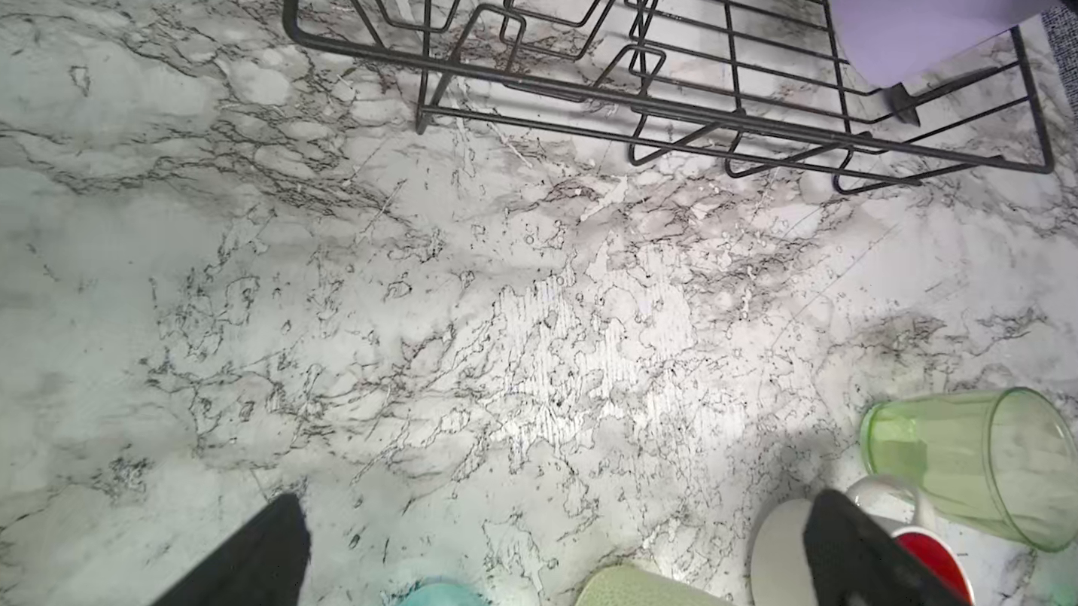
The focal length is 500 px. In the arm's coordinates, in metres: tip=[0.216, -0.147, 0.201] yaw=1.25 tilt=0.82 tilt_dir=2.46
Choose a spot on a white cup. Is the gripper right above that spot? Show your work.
White cup: pixel (778, 552)
Where the gripper would land: (417, 434)
Error right in the image ≈ 0.210 m
Error up in the image ≈ -0.065 m
Image right, in the arm's axes = (cos(yaw), sin(yaw)) = (cos(1.25), sin(1.25)) = (0.315, 0.949)
Image up, in the arm's axes = (-sin(yaw), cos(yaw)) = (-0.949, 0.315)
Move = error right · image right + error up · image up = 0.210 · (0.315, 0.949) + (-0.065) · (-0.949, 0.315) = (0.128, 0.179) m
Goal = tip + move = (0.216, -0.147) + (0.128, 0.179) = (0.344, 0.032) m
Length of the move = √(0.128² + 0.179²) = 0.220 m
Lined up (within 0.02 m)? 0.220 ≥ 0.02, so no
